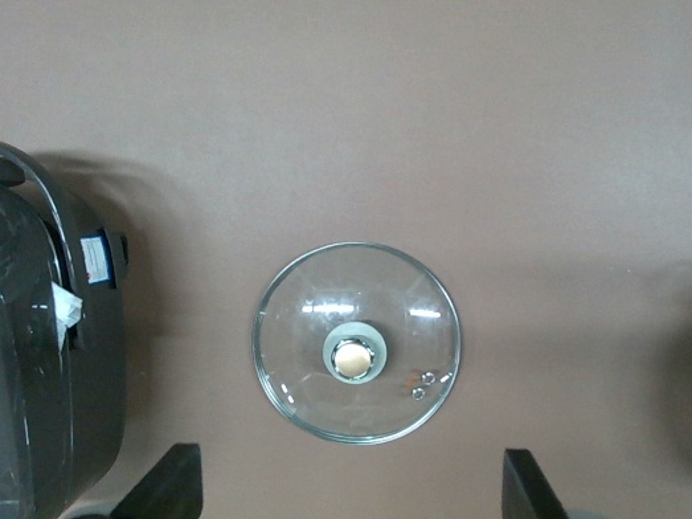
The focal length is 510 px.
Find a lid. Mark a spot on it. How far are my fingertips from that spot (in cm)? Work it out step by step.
Where the fingertips would meet: at (353, 476), depth: about 16.4 cm
Lid: at (406, 310), depth: about 59.2 cm
Forward = object depth - fingertip depth = 59.2 - 16.4 = 42.8 cm
Right of the fingertips: about 3.5 cm
Down from the fingertips: about -3.0 cm
Total distance = sqrt(forward^2 + right^2 + down^2) = sqrt(42.8^2 + 3.5^2 + (-3.0)^2) = 43.0 cm
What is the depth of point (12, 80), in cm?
56.9
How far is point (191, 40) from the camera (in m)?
0.559
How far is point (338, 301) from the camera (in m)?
0.592
